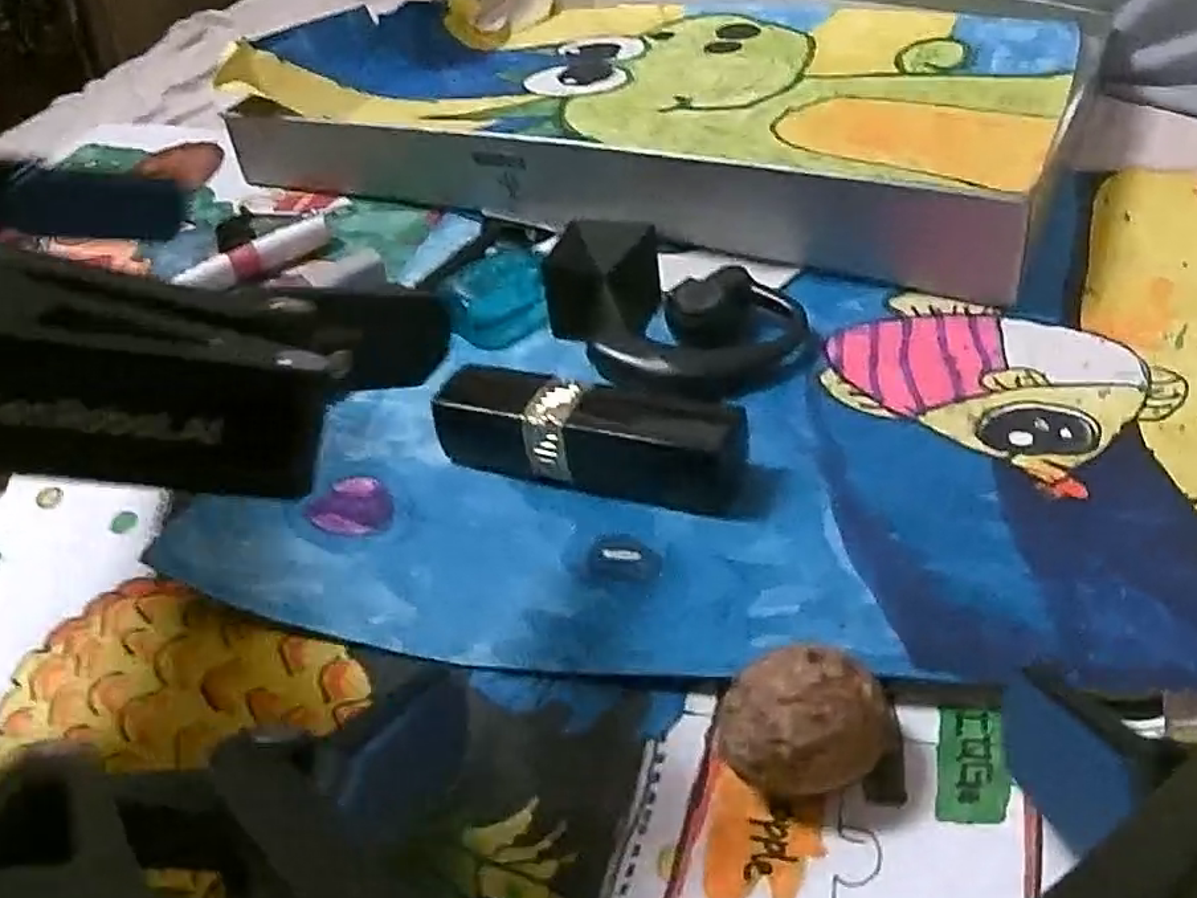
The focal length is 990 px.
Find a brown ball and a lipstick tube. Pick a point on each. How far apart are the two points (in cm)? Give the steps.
Brown ball: at (808, 737), depth ~ 15.4 cm
Lipstick tube: at (589, 439), depth ~ 22.7 cm
Gap in the image plane ~ 6.7 cm
Depth gap = 22.7 - 15.4 = 7.3 cm
Distance = sqrt(gap in the image plane**2 + depth gap**2) = sqrt(6.7**2 + 7.3**2) = 9.9 cm
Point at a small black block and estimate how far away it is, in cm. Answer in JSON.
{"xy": [603, 273], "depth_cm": 28.0}
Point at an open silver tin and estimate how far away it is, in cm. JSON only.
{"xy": [642, 180], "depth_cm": 30.8}
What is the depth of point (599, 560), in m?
0.218
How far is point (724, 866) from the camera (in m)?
0.160
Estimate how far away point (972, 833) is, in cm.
16.1
